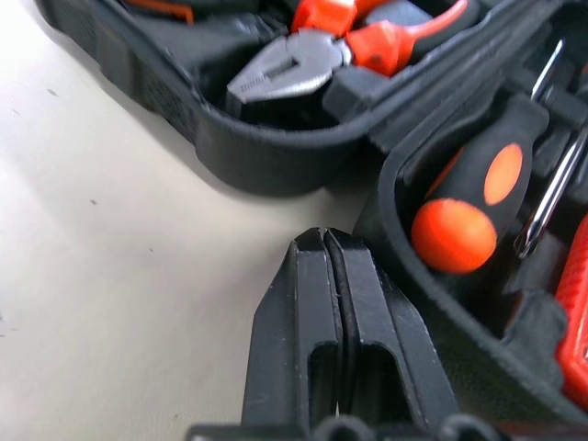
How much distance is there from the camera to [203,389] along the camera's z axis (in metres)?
0.078

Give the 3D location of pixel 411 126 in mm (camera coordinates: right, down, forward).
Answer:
(31, -26, 97)

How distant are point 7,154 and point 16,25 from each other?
0.186 ft

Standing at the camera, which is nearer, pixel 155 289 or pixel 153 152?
pixel 155 289

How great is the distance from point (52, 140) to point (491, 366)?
4.75 inches

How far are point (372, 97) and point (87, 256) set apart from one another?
3.29 inches

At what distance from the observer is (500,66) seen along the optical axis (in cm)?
11.9

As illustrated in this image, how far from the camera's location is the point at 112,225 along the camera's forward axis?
0.092 m

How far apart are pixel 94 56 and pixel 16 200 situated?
0.170ft

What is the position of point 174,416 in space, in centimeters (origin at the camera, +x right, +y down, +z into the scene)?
(-2.5, 4.1, 7.5)

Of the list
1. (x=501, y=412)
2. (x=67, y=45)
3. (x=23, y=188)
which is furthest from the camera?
(x=67, y=45)

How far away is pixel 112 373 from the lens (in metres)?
0.077

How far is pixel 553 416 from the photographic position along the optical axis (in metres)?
0.063

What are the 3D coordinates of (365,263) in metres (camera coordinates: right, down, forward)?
(0.014, 0.008, 0.073)

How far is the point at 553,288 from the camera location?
93 mm

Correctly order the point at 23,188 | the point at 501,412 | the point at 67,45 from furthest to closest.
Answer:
1. the point at 67,45
2. the point at 23,188
3. the point at 501,412

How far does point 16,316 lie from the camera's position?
0.078 meters

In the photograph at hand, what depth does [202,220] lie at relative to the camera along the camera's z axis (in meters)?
0.099

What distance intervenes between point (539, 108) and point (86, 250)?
0.144 m

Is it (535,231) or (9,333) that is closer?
(9,333)

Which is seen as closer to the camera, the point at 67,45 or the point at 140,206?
the point at 140,206

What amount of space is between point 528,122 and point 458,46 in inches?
1.31

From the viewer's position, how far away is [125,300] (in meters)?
0.084
